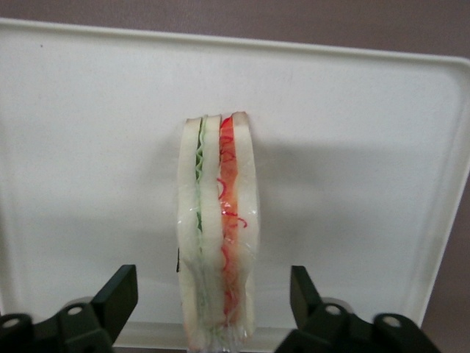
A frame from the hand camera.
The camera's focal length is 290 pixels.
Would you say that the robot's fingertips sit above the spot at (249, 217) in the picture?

No.

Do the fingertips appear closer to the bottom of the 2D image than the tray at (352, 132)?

Yes.

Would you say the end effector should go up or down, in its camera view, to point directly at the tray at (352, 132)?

Up.

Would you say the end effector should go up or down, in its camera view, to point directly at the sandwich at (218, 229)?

Up.

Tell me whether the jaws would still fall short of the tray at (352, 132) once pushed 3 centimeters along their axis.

Yes.

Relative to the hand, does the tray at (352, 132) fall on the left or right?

Right.

